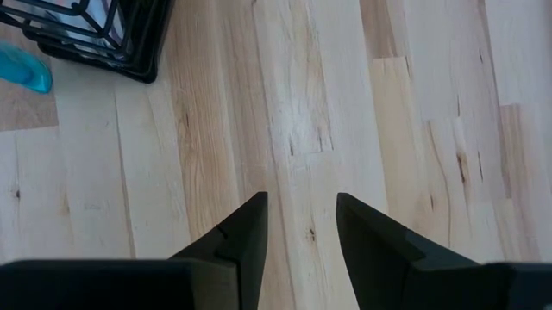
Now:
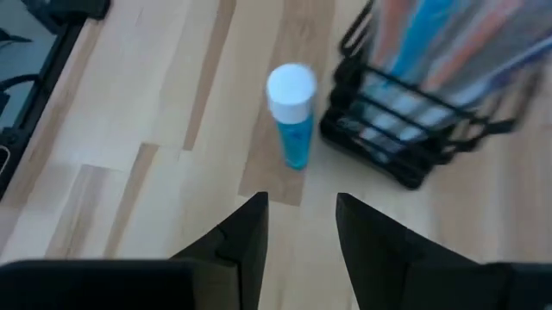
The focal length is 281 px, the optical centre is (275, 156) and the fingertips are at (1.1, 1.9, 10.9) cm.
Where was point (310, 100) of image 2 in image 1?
out of view
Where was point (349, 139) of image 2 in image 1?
[79, 55]
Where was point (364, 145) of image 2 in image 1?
[96, 58]
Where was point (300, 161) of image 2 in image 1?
[42, 84]
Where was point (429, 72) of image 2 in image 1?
out of view
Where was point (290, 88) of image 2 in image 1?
out of view
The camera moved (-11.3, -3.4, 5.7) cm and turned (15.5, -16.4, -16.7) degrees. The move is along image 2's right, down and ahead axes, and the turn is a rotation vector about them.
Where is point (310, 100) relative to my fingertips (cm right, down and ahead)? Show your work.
Same point in image 1: out of view, so can't triangulate
Estimated depth ≈ 12.9 cm
Right of the camera = (x − centre x) × depth ÷ focal length = (310 − 275) × 12.9 ÷ 281 = 1.6 cm
Down from the camera = (y − centre y) × depth ÷ focal length = (100 − 156) × 12.9 ÷ 281 = -2.6 cm
Offset = (right, down, depth) − fingertips = (1.6, -2.6, 12.9) − (1.1, 1.9, 10.9) = (0.5, -4.5, 2.0) cm
Would closing now pinch that exact spot? no
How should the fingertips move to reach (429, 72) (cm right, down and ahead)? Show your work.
Same point in image 1: out of view, so can't triangulate
Estimated depth ≈ 12.0 cm
Right of the camera = (x − centre x) × depth ÷ focal length = (429 − 275) × 12.0 ÷ 281 = 6.6 cm
Down from the camera = (y − centre y) × depth ÷ focal length = (72 − 156) × 12.0 ÷ 281 = -3.6 cm
Offset = (right, down, depth) − fingertips = (6.6, -3.6, 12.0) − (1.1, 1.9, 10.9) = (5.5, -5.5, 1.1) cm
Would closing now pinch that exact spot? no
